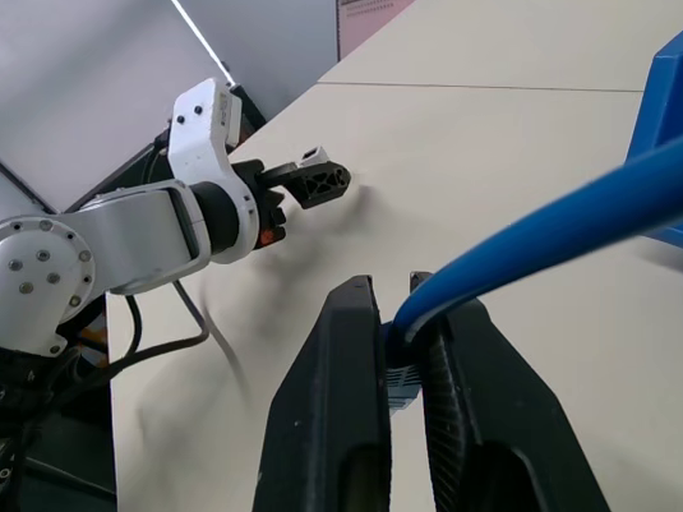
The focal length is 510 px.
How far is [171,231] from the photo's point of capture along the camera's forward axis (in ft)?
0.940

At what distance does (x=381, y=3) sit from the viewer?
1.100 metres

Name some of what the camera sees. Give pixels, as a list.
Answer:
- blue cable [577,212]

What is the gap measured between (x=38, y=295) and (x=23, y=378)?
0.042 meters

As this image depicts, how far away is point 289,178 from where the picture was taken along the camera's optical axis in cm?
36.3

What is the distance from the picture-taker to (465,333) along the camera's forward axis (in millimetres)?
71

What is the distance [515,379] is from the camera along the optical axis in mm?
66

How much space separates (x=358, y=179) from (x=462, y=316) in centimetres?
36.2

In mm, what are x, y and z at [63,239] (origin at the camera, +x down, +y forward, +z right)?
(-8, 245, -137)

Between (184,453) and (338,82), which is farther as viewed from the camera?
(338,82)

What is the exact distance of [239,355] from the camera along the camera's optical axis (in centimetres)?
33.8

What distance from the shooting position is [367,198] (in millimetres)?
398

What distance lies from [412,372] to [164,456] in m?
0.267

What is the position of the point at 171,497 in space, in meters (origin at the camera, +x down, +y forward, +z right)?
(0.130, 0.273, -0.092)

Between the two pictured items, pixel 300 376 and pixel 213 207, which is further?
pixel 213 207

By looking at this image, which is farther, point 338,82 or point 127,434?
point 338,82

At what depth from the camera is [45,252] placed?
24.2 centimetres

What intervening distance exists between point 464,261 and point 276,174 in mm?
314
